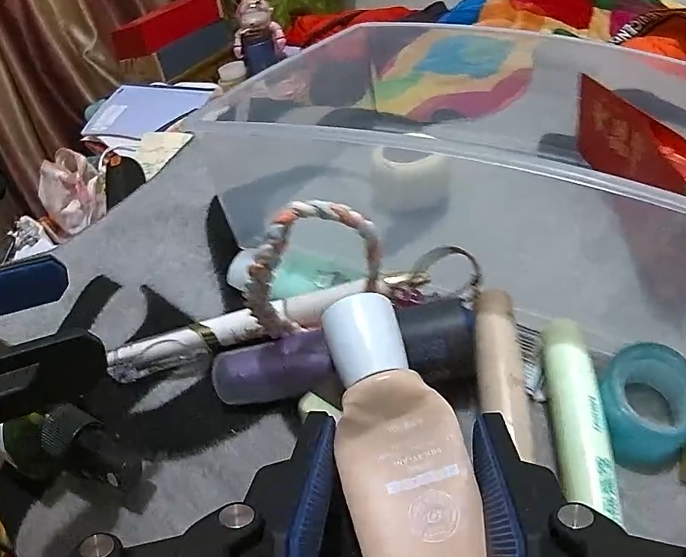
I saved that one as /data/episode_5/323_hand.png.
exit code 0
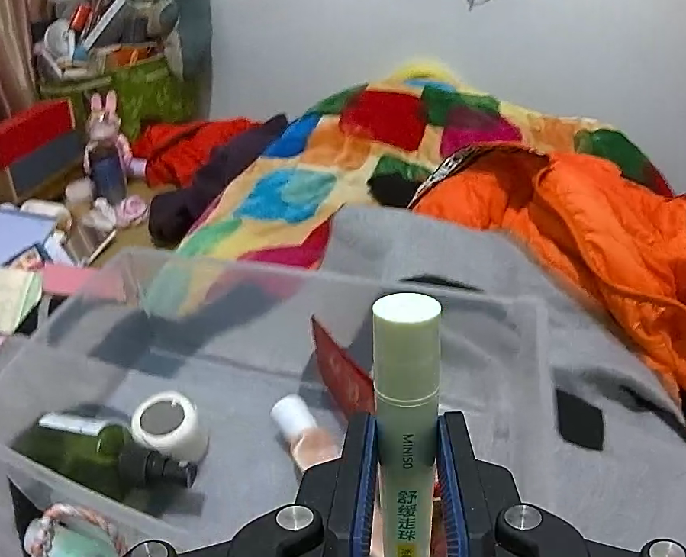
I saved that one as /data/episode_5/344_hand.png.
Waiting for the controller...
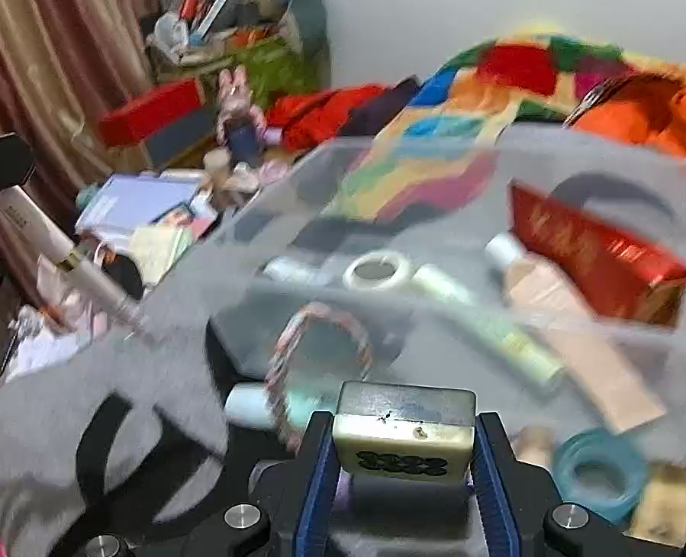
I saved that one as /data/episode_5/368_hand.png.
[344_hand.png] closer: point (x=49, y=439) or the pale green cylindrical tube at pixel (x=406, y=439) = pale green cylindrical tube at pixel (x=406, y=439)
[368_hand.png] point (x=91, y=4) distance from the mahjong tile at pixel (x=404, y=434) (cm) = 207.8
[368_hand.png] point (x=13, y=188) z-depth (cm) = 14.1
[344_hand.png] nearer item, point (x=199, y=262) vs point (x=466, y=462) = point (x=466, y=462)
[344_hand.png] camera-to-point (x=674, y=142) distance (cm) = 135.7
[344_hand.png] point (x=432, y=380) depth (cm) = 10.6
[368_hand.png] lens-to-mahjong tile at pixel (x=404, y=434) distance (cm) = 10.7
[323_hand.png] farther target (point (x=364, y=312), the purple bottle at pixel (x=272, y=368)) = purple bottle at pixel (x=272, y=368)
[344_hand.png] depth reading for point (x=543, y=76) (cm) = 143.5
